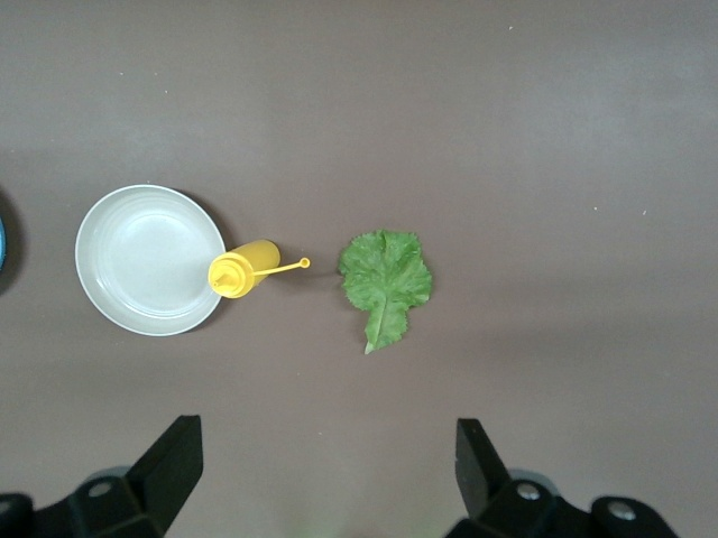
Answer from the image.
After mirroring the image left-to-right, on which side of the gripper, left or right, would the green lettuce leaf sit?
Answer: Left
Moving from the yellow squeeze bottle at (238, 269) to the green lettuce leaf, does the horizontal pixel coordinate increase?
Answer: Yes
